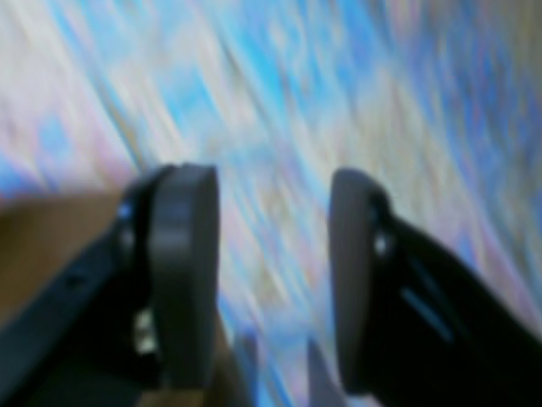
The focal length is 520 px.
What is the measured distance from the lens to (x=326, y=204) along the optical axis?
1.000 ft

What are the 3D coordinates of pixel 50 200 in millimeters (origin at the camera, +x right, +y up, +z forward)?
(-112, 1, 263)

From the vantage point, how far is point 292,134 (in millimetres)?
311

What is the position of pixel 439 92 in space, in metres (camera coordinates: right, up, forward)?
(0.111, 0.072, 0.349)

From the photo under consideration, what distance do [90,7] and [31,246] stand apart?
0.138 metres

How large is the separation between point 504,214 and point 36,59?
0.961 ft

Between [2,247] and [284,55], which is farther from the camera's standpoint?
[284,55]

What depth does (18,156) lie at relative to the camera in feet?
0.869

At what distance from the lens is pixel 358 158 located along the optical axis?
31.9 centimetres

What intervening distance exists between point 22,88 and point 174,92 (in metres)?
0.079

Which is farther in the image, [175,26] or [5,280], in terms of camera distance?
[175,26]

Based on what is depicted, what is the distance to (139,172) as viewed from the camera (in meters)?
0.280

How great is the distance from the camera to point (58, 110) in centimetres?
27.7

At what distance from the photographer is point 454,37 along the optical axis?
0.365 m

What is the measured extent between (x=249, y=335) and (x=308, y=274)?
48 mm

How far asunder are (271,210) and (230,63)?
0.091 meters

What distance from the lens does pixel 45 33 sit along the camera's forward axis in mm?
285

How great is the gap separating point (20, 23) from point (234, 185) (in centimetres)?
14.3

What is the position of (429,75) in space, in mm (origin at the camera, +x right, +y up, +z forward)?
(104, 83, 351)

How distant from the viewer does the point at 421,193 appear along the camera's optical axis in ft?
1.066

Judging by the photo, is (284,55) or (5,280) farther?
(284,55)
